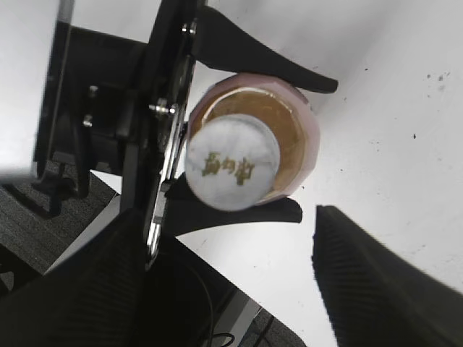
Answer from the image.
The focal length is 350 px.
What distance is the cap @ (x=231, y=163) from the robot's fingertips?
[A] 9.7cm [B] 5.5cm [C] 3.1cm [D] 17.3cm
[C]
